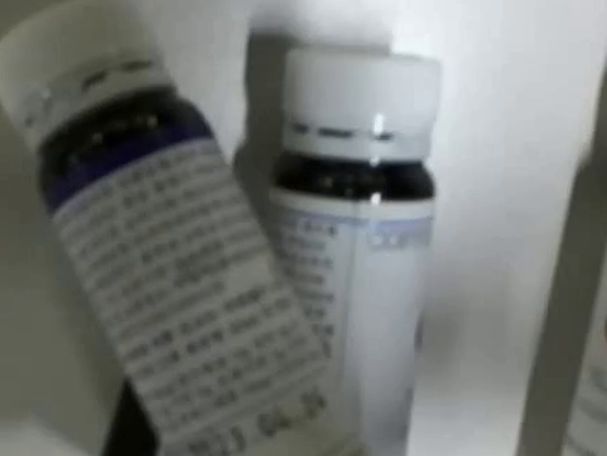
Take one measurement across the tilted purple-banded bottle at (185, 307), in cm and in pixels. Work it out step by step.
Physical size ~ 2.4 cm
Edge pixels: (110, 343), (277, 263)
Apparent size = sqrt((277 - 110)**2 + (343 - 263)**2) = 185 px
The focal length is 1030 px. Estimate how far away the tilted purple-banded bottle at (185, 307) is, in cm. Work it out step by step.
Depth = focal length * physical size / apparent size = 1030 * 2.4 / 185 = 13.4 cm
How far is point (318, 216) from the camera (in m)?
0.144
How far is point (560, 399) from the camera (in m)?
0.183
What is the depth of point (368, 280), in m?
0.146
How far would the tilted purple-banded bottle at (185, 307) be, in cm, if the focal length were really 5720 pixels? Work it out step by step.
Depth = focal length * physical size / apparent size = 5720 * 2.4 / 185 = 74.2 cm
